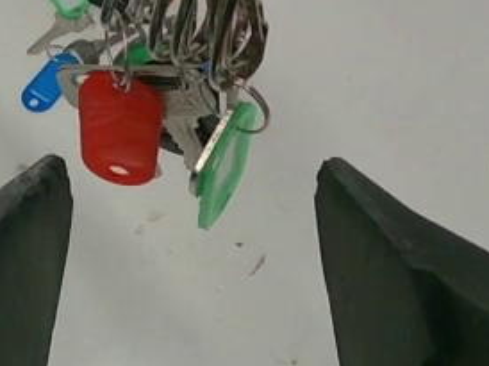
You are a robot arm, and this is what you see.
**Question:** If this photo were rotated 180 degrees, would the blue-capped key at (41, 95) end up right of centre?
**Answer:** Yes.

**Question:** If this picture were rotated 180 degrees, would the blue-capped key at (41, 95) end up to the left or right of the red-capped key at (120, 120)?
**Answer:** Right.

**Question:** With pixel x increasing to the right, is the red-capped key at (120, 120)'s x-coordinate minus the image centre's x negative or positive?
**Answer:** Negative.

